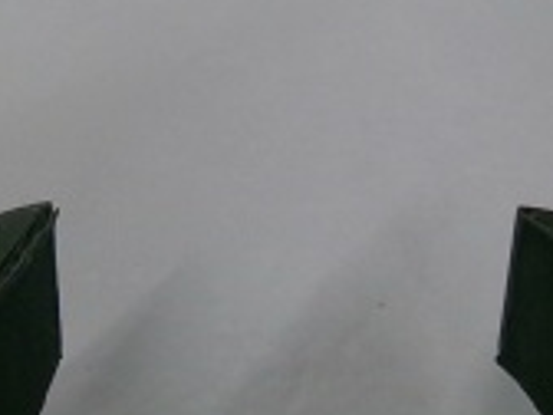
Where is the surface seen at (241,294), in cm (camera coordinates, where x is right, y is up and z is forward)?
(-0.6, -1.5, 12.5)

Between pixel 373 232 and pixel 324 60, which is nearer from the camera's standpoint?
pixel 373 232

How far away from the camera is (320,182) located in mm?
138

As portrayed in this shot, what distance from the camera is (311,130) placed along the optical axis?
0.14 m

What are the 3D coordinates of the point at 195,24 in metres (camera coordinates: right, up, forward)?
(-0.018, 0.040, 0.156)

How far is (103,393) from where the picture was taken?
0.374ft

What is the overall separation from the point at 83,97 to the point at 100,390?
0.06m

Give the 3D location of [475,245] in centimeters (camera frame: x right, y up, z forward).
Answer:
(3.6, -0.7, 13.3)

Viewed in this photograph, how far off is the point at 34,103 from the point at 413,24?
0.08 meters

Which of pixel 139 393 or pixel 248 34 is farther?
pixel 248 34

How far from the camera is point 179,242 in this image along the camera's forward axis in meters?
0.13

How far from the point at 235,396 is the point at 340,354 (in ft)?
0.06

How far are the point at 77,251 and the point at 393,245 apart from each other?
0.188ft

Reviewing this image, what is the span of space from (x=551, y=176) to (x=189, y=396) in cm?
8.1

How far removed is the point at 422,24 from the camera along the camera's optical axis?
16.1 centimetres

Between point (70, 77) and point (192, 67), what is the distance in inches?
1.00

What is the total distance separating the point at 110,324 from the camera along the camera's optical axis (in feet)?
0.39

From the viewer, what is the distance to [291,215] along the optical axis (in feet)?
0.44

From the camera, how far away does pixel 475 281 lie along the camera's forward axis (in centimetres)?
13.0

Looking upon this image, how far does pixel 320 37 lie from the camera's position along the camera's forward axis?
15.7 cm
